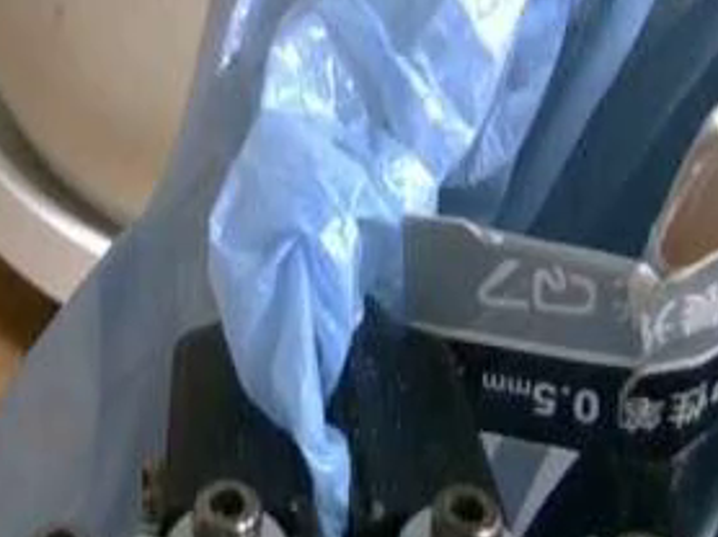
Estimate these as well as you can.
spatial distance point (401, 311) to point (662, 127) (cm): 11.0
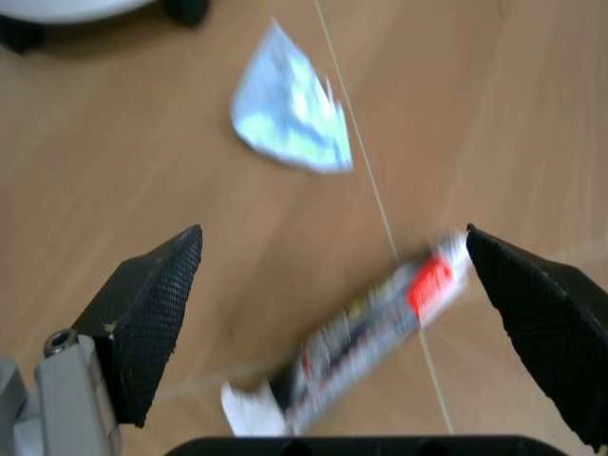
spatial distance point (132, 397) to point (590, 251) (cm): 37.6
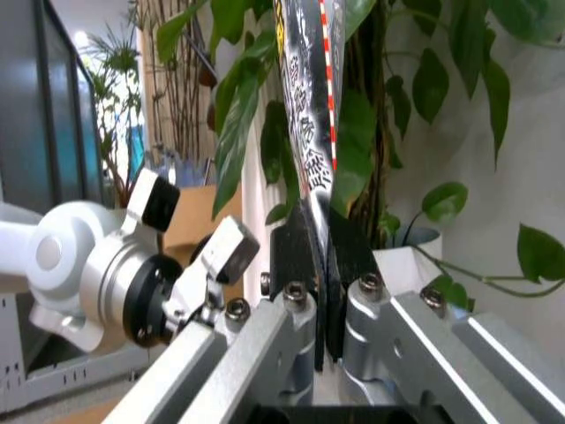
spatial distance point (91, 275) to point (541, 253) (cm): 56.2
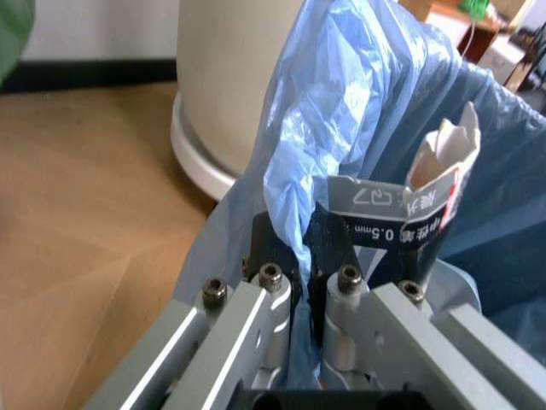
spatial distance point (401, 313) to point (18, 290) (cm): 57.2
